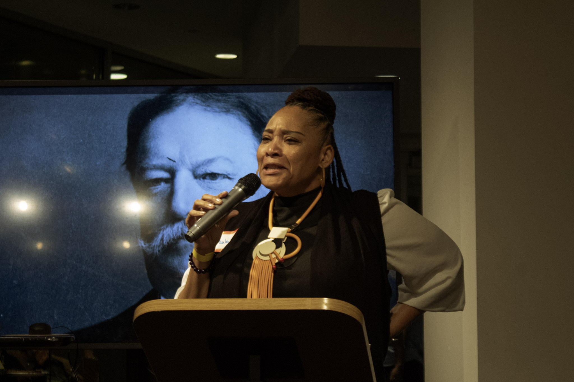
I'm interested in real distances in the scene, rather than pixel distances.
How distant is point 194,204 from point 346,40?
2308mm

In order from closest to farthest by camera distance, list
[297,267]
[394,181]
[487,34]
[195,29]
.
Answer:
[297,267]
[487,34]
[394,181]
[195,29]

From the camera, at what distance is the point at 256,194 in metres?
2.53

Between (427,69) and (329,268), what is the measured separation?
129 centimetres

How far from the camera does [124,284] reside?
2461 mm

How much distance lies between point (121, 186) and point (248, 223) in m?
1.07

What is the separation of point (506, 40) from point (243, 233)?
42.9 inches

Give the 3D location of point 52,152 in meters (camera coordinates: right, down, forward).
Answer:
(-1.04, -0.17, 2.54)

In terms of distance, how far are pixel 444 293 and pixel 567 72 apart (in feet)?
2.99

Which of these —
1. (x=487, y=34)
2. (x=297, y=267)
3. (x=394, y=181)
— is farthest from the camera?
(x=394, y=181)

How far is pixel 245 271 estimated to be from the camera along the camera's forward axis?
1.52 metres

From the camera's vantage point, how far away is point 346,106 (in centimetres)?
247

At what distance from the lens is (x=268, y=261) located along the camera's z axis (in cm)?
147

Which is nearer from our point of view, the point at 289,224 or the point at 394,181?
the point at 289,224

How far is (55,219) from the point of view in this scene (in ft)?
8.20

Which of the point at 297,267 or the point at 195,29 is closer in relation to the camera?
the point at 297,267

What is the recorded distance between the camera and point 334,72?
3.94 metres

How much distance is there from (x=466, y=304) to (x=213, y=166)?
3.94 ft

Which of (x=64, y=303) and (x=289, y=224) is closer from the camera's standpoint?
(x=289, y=224)

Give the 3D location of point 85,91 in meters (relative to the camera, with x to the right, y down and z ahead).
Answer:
(-0.90, -0.44, 2.57)

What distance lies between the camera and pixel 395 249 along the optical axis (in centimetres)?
158

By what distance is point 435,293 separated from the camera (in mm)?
1564

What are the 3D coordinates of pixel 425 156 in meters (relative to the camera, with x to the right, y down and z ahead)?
(0.58, -0.15, 2.41)
